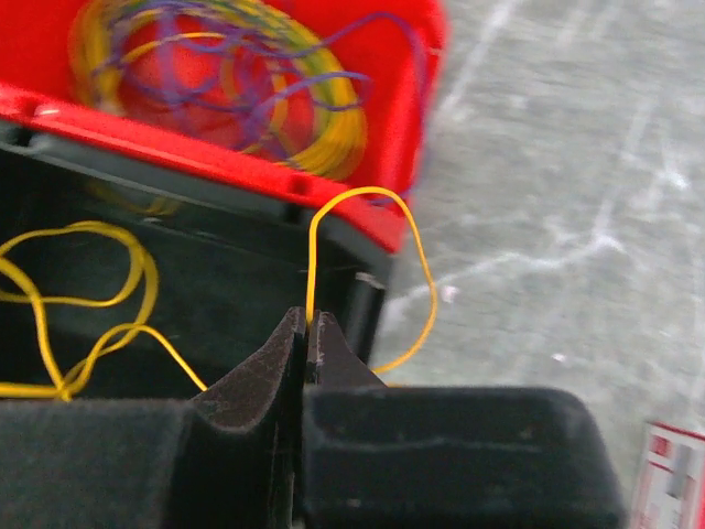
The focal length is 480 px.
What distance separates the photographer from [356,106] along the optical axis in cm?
23.9

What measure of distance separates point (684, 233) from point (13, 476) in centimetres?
36.2

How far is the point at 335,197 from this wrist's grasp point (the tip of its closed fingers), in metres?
0.05

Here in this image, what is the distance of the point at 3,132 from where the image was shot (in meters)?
0.14

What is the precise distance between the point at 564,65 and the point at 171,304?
0.27 m

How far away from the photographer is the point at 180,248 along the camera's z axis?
0.22 meters

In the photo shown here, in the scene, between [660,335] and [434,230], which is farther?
[660,335]

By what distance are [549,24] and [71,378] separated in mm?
327

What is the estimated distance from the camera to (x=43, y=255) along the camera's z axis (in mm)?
212

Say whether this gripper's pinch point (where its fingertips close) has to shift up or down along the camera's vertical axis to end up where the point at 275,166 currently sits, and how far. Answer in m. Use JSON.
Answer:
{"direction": "up", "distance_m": 0.051}

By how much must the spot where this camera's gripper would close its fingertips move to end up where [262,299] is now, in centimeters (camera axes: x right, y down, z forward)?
(-3.2, -0.1, 8.5)

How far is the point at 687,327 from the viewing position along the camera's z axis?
30.2 centimetres

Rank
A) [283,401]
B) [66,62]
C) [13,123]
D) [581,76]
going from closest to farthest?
1. [283,401]
2. [13,123]
3. [66,62]
4. [581,76]

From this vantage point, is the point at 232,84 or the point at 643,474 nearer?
the point at 232,84

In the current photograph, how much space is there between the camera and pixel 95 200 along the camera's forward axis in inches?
8.41

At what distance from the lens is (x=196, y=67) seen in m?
0.23

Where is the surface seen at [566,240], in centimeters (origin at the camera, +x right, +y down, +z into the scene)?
(12.5, -1.4, 28.4)

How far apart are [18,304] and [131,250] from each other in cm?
5.5

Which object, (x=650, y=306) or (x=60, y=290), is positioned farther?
(x=650, y=306)

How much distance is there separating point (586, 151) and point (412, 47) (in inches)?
5.45

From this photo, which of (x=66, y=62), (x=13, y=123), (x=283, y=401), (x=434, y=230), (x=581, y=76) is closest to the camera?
(x=283, y=401)

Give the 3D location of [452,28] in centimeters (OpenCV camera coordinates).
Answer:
(5.7, -13.6, 27.6)

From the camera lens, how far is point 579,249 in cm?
28.6

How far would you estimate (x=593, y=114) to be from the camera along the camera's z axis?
0.971ft

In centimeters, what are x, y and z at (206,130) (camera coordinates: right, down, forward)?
(-7.3, -6.6, 23.4)

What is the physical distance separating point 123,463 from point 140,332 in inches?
8.16

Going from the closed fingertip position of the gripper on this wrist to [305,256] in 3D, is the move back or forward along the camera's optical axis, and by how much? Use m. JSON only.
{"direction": "forward", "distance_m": 0.066}
